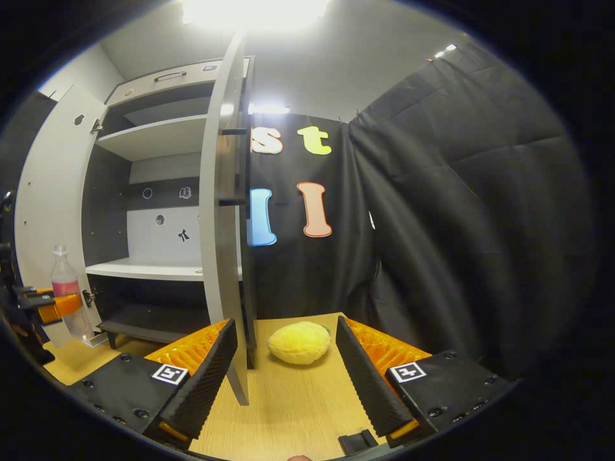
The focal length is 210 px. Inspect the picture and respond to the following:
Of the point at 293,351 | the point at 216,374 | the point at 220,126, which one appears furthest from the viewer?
the point at 293,351

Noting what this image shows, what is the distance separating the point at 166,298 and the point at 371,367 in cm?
78.4

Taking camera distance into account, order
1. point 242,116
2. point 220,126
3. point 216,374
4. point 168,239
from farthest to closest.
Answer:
point 168,239 > point 242,116 > point 220,126 > point 216,374

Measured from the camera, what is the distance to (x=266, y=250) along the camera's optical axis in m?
0.85

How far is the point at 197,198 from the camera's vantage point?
2.150 ft

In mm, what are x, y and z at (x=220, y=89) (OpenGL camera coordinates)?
(-98, 195, -173)

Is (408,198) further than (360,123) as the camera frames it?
No

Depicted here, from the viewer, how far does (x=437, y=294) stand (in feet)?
2.11

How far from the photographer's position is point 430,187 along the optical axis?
70.5cm

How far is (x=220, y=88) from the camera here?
6.81 inches

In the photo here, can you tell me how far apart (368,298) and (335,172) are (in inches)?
30.86

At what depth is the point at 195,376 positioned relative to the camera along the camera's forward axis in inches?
2.33

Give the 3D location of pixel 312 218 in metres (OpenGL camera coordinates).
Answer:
(0.026, 0.063, -0.947)

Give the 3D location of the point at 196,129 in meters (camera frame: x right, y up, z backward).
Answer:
(-0.327, 0.357, -0.486)

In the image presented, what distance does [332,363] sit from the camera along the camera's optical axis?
50.7cm

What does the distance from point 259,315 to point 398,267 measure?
68.0cm

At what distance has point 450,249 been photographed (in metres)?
0.62

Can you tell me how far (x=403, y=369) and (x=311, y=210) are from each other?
2.966 feet

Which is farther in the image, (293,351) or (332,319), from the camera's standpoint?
(332,319)

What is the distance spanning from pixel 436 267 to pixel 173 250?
3.256 feet

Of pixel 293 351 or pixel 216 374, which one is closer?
pixel 216 374

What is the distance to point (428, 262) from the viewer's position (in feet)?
2.33

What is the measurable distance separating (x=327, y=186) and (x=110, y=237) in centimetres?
98.6
